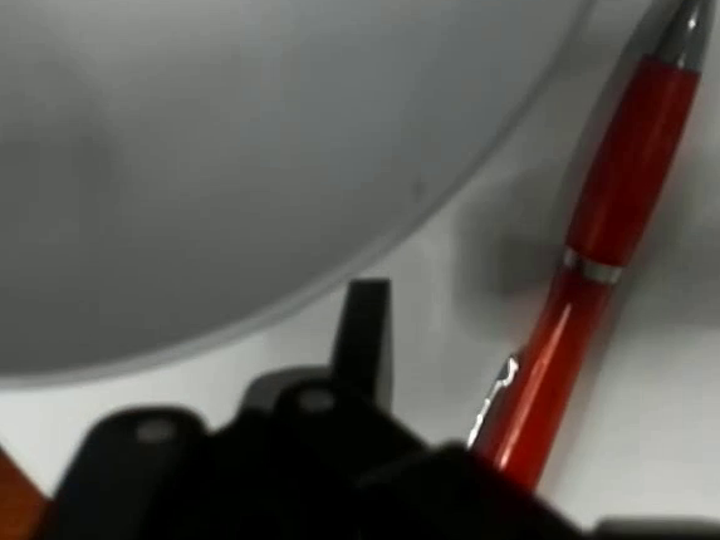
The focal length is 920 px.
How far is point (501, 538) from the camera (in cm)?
8.5
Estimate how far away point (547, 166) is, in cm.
17.6
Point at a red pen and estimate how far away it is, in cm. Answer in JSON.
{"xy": [628, 173], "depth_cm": 16.5}
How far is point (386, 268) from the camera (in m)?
0.18
